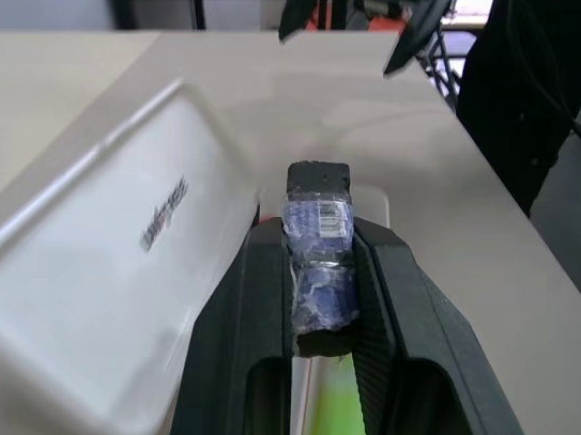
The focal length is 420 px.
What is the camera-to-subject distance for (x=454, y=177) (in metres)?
0.325

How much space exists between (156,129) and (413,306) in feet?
0.645

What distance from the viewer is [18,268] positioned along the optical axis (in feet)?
0.466

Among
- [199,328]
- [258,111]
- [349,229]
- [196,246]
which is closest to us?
[199,328]

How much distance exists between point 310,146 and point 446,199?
12.3 cm

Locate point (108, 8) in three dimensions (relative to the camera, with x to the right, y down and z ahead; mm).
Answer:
(-443, -511, 997)

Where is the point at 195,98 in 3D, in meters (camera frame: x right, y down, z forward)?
(-0.062, -0.077, 0.271)

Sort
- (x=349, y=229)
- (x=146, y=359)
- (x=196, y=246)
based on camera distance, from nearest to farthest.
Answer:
(x=349, y=229)
(x=146, y=359)
(x=196, y=246)

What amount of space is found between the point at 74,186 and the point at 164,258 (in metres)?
0.055

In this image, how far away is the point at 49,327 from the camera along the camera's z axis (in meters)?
0.145

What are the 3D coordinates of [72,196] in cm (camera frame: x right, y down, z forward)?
(-8.9, -0.9, 16.9)

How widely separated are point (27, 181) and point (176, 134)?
0.539ft

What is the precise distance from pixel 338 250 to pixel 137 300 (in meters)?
0.127

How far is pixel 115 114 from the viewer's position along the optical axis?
1.375ft

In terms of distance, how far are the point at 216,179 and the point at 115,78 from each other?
12.27 inches

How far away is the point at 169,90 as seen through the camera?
24.9 cm

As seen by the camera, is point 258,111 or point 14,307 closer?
point 14,307

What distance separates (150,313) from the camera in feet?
0.616

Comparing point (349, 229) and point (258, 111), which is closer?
point (349, 229)

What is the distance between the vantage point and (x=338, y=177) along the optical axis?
0.104 m

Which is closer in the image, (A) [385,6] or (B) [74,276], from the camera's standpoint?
(B) [74,276]

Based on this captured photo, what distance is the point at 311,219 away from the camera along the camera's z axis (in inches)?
3.63

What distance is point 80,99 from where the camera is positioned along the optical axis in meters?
0.446
